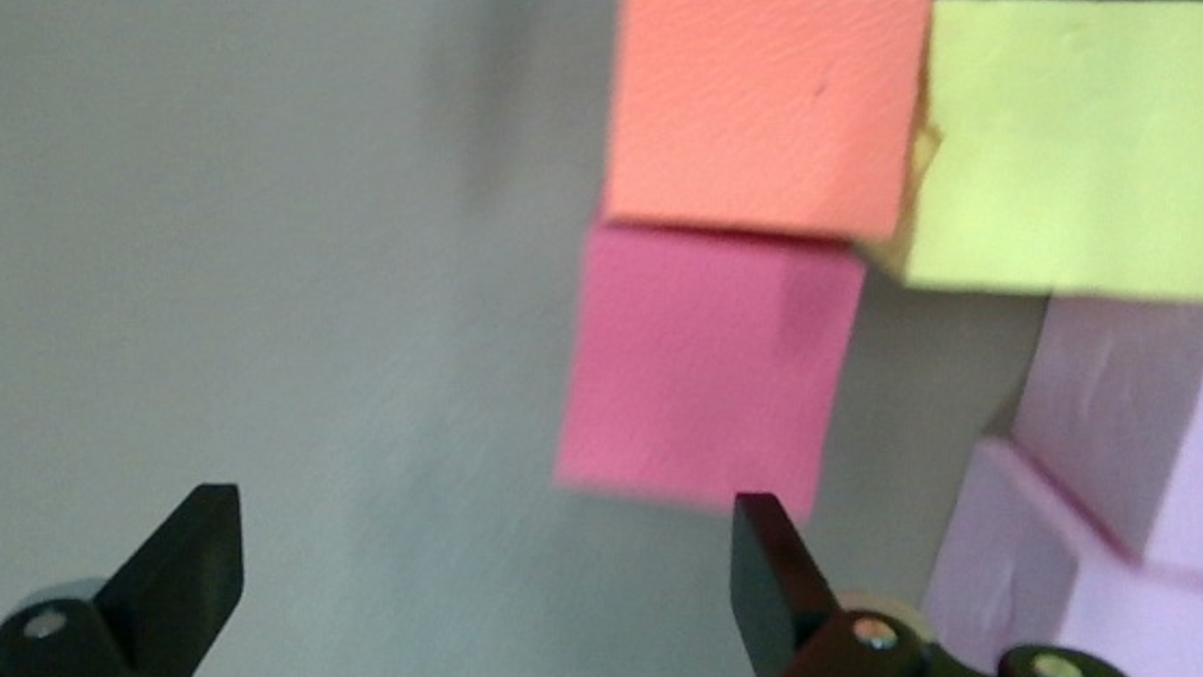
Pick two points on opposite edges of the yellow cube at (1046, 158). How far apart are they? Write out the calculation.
Physical size ≈ 5.8 cm
Opposite edges: (1044, 291), (1050, 0)
Size in the image = √((1050 - 1044)² + (291 - 0)²) = 291 px
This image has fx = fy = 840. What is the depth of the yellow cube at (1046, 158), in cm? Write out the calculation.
Distance = focal length · physical size / size in the image = 840 · 5.8 / 291 = 16.7 cm
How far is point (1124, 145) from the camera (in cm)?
16.3
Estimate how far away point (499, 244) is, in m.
0.242
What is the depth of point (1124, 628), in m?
0.184
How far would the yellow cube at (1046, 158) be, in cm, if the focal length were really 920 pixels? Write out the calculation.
Distance = focal length · physical size / size in the image = 920 · 5.8 / 291 = 18.3 cm
